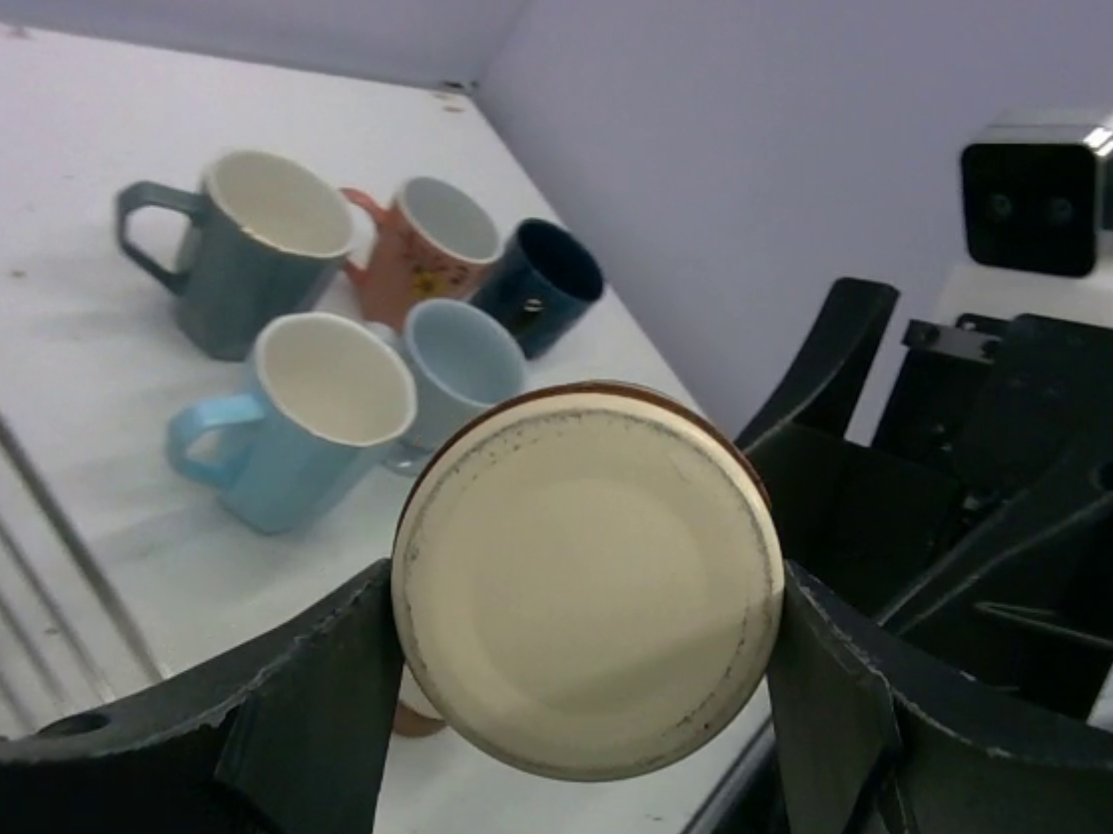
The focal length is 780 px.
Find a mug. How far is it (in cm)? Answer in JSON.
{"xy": [264, 248], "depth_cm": 40.8}
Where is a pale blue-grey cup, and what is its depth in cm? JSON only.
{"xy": [467, 368], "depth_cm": 52.7}
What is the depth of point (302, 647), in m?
0.101
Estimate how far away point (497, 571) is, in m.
0.126
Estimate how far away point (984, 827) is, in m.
0.066
